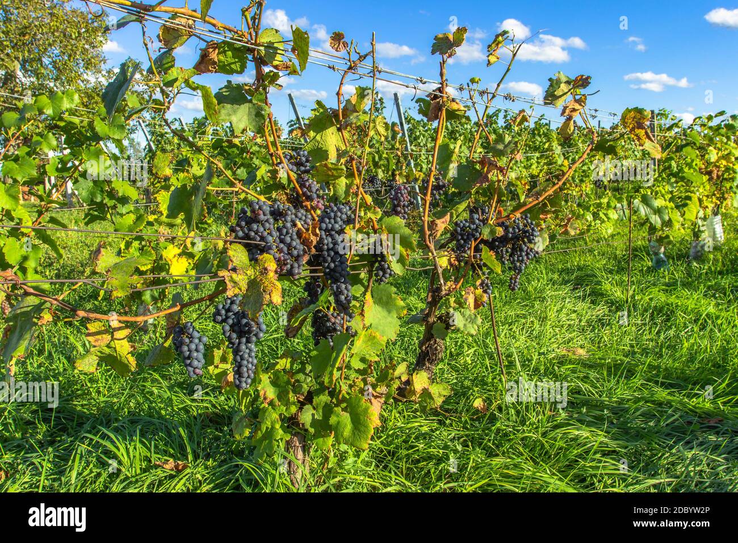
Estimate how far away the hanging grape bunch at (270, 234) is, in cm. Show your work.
Opposite edges: (230, 227), (306, 251)
Physical size ~ 26.5 cm
Apparent size = sqrt((306 - 230)**2 + (251 - 227)**2) = 80 px
Focal length ~ 480 px
Distance = focal length * physical size / apparent size = 480 * 26.5 / 80 = 159.0 cm
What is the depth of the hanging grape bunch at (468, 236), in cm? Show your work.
Opposite edges: (487, 208), (456, 255)
Physical size ~ 27.8 cm
Apparent size = sqrt((487 - 456)**2 + (255 - 208)**2) = 56 px
Distance = focal length * physical size / apparent size = 480 * 27.8 / 56 = 238.3 cm
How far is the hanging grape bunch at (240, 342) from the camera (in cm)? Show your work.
Opposite edges: (225, 298), (252, 381)
Physical size ~ 31.6 cm
Apparent size = sqrt((252 - 225)**2 + (381 - 298)**2) = 87 px
Distance = focal length * physical size / apparent size = 480 * 31.6 / 87 = 174.3 cm
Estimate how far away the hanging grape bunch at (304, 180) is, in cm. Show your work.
Opposite edges: (301, 149), (315, 211)
Physical size ~ 24.4 cm
Apparent size = sqrt((315 - 301)**2 + (211 - 149)**2) = 64 px
Distance = focal length * physical size / apparent size = 480 * 24.4 / 64 = 183.0 cm
